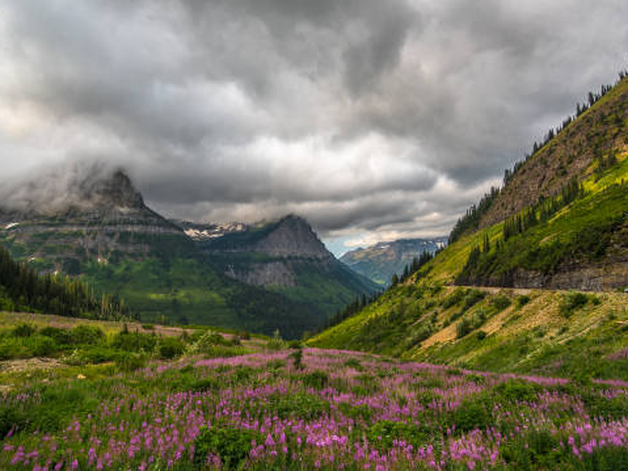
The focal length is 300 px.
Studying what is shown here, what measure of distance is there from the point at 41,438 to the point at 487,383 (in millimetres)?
9981

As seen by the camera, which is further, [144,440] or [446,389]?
[446,389]

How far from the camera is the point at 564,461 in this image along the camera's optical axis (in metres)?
3.49

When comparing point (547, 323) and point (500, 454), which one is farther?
point (547, 323)

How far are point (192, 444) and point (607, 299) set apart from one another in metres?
31.6

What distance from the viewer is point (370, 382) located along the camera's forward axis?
8.76m

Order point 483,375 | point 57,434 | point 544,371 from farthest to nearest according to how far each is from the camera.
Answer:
point 544,371
point 483,375
point 57,434

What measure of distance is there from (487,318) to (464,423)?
137 ft

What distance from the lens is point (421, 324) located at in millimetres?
64404

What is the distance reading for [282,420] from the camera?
5470 millimetres

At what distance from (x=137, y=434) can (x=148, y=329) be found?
33.0 m

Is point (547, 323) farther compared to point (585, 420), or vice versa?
point (547, 323)

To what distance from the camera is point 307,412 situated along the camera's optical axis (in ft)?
18.8

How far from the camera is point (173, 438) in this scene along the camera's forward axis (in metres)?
4.35

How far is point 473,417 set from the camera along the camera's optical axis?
519 centimetres

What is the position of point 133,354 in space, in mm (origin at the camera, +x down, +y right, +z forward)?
(5384, -8115, 13818)

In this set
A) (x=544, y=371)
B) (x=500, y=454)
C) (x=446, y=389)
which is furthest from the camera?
(x=544, y=371)

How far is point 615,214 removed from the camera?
56.3m

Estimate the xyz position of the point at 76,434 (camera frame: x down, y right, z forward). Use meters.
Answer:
(2.89, -3.42, 4.46)

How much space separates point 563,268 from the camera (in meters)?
56.7

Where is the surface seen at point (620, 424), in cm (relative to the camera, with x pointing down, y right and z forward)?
(265, 431, 413)

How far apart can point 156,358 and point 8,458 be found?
12.5 metres

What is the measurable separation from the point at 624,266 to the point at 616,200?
4823cm
